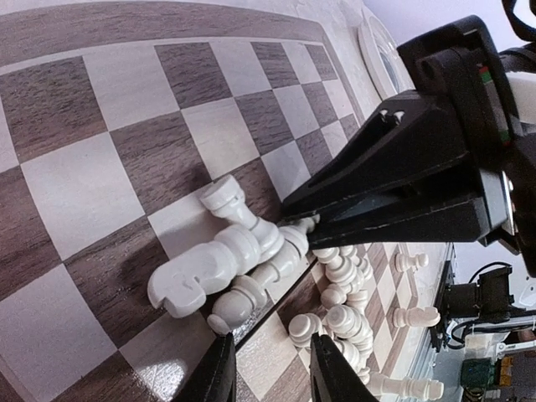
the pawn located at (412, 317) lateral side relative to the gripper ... right
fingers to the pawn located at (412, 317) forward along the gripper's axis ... 3.1 in
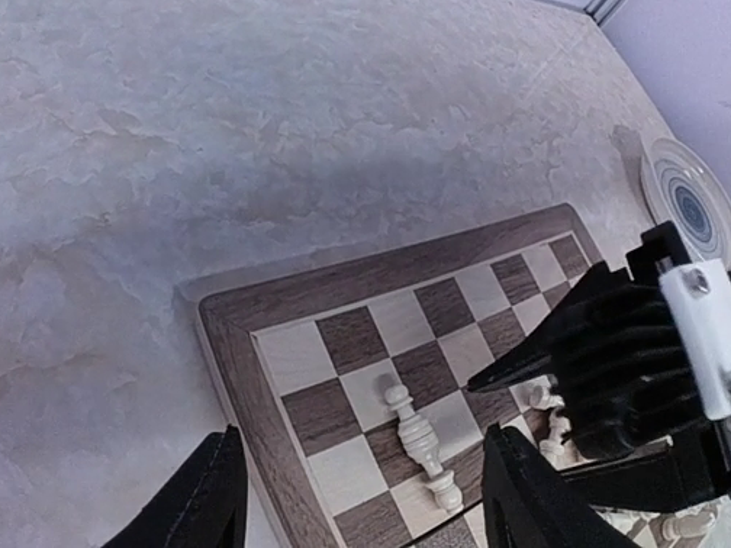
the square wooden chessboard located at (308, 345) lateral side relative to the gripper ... left
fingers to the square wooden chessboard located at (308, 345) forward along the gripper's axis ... 4.7 in
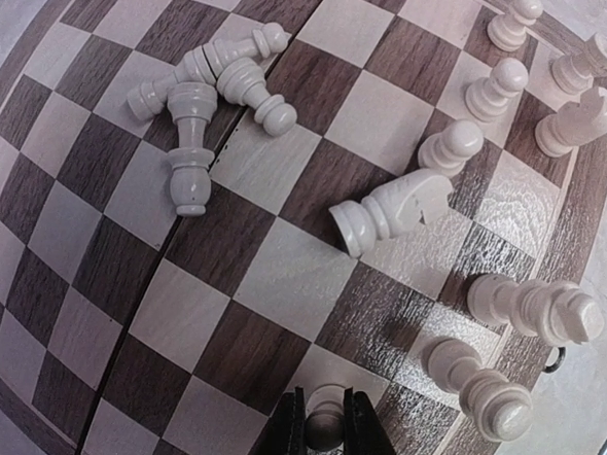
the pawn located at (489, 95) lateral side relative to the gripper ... right
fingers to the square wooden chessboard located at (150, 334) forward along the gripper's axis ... 0.9 in
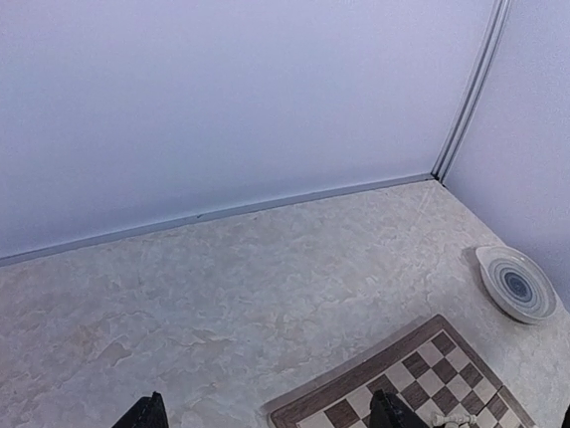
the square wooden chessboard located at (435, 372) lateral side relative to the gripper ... right
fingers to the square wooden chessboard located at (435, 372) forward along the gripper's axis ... 8.1 in
